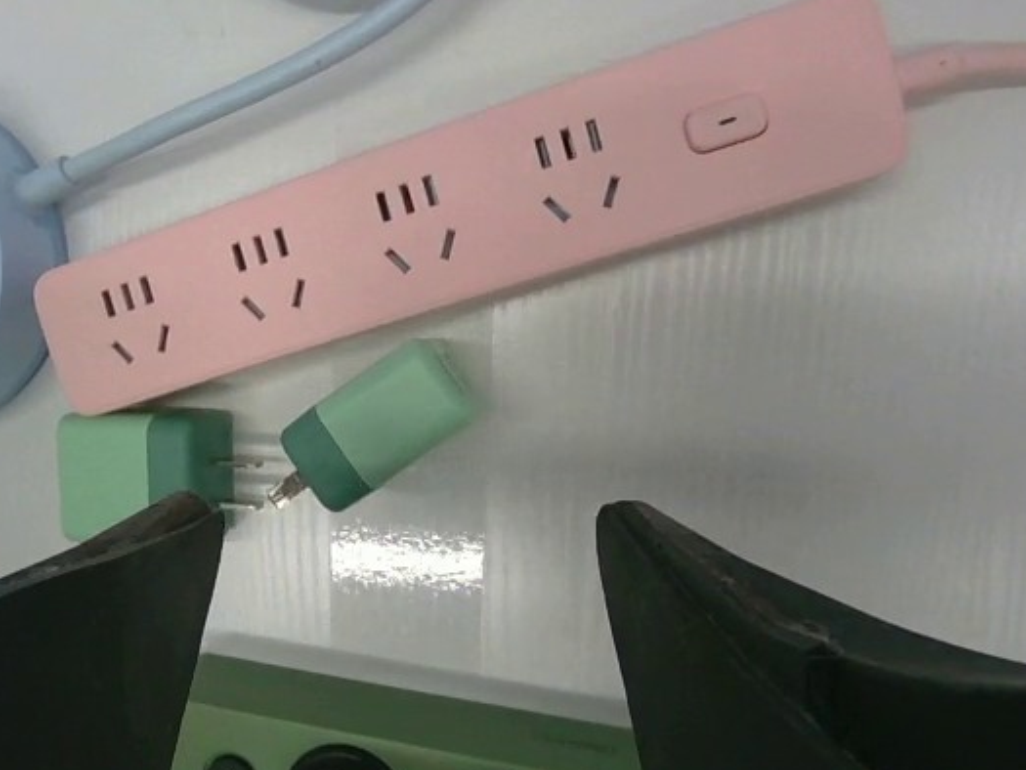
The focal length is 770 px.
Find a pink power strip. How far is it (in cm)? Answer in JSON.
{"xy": [483, 196], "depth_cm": 19.2}
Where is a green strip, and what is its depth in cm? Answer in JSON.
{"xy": [444, 747], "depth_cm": 21.5}
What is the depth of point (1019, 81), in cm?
19.0
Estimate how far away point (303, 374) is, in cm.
23.5
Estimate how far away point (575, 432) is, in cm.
22.2
